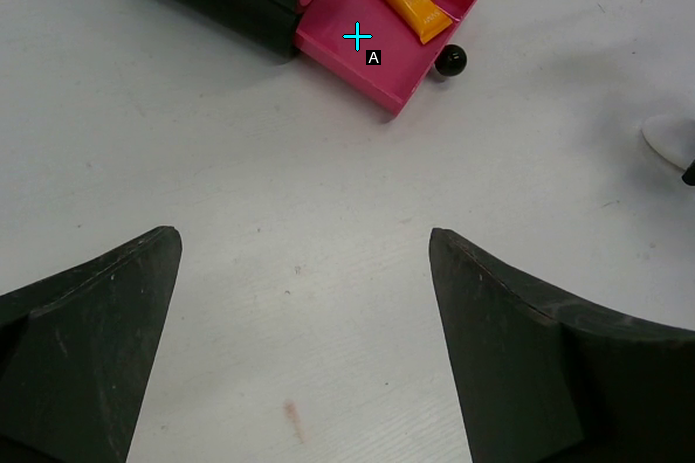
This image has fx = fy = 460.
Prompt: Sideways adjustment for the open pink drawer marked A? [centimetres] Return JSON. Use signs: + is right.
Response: {"right_cm": 4.2}

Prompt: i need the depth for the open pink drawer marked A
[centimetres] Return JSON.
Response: {"answer_cm": 45.9}

